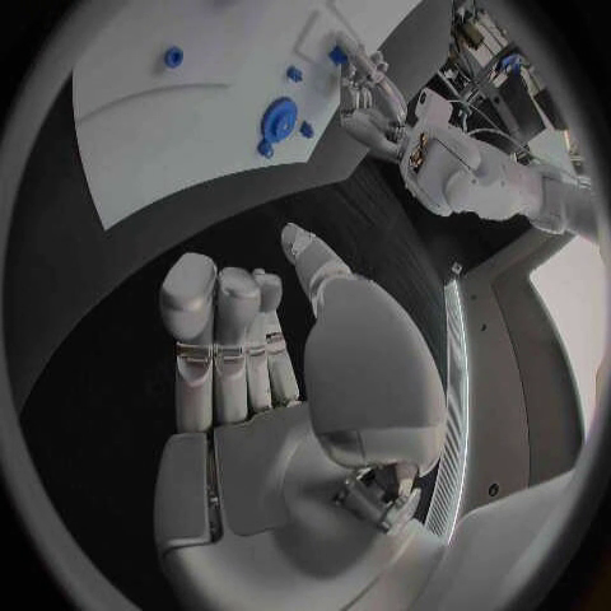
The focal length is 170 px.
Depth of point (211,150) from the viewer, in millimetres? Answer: Its depth is about 161 millimetres.
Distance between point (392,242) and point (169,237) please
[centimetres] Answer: The distance is about 167.3 centimetres.
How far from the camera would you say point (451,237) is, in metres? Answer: Somewhere near 2.045 metres.
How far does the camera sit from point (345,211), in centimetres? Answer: I'd estimate 112.3 centimetres.
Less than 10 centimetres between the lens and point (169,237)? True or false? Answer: False
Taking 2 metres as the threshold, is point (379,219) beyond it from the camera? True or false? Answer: False
